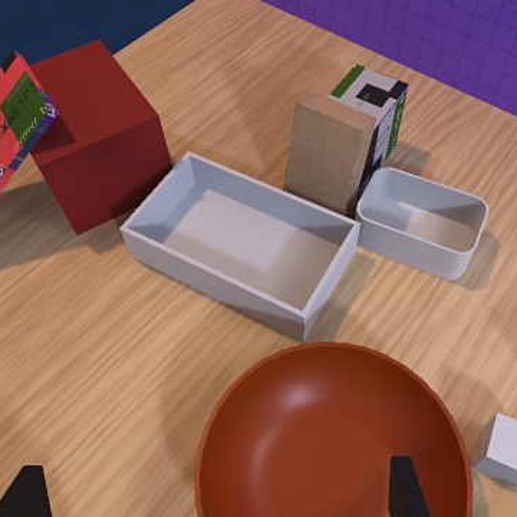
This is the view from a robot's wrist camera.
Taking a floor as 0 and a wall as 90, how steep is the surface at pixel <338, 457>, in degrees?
0
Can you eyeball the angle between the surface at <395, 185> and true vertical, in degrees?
0
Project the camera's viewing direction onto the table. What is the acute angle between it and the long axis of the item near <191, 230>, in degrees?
55
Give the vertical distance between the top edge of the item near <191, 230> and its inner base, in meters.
0.03
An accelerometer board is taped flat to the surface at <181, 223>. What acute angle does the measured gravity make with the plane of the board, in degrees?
90
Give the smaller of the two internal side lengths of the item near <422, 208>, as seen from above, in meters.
0.05
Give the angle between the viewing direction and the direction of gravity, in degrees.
33
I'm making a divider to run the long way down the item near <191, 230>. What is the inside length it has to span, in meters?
0.14
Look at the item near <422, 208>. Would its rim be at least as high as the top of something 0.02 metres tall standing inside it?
Yes.
